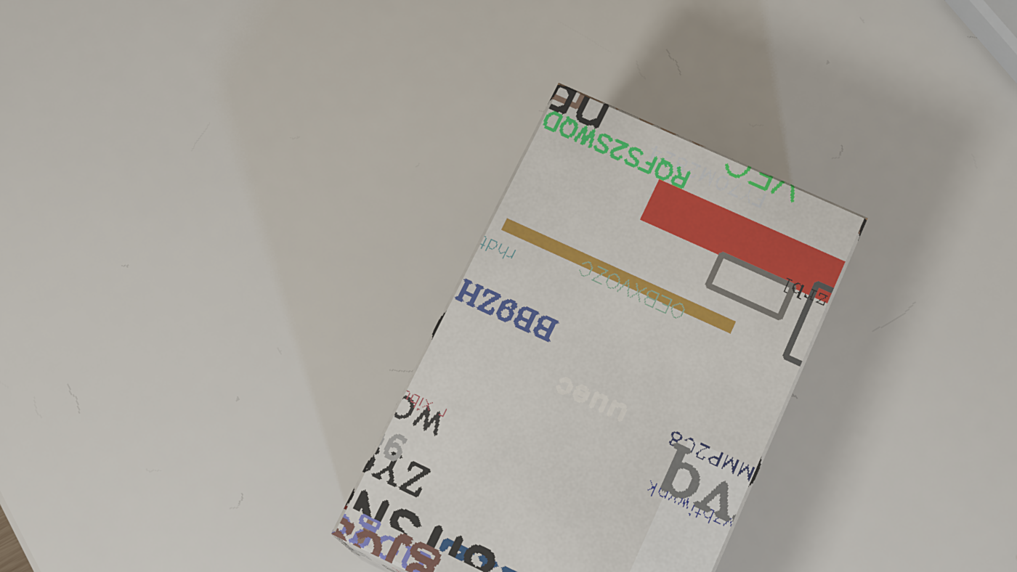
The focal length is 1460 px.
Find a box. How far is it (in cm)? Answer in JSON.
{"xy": [604, 360], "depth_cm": 31.7}
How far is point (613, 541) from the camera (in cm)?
30.7
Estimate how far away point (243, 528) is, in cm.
37.4
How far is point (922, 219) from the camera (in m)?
0.396
